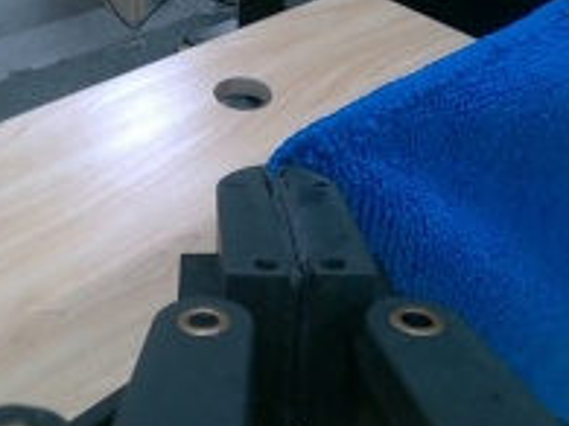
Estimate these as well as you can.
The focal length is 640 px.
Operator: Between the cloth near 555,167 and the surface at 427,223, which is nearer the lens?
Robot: The surface at 427,223.
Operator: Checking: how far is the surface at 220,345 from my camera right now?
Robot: Approx. 68 mm.
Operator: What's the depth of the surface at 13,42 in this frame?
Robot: Approx. 1605 mm.
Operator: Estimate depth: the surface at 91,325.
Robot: Approx. 348 mm.
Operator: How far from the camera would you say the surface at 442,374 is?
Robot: Approx. 65 mm.
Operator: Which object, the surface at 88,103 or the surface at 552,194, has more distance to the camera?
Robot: The surface at 88,103.
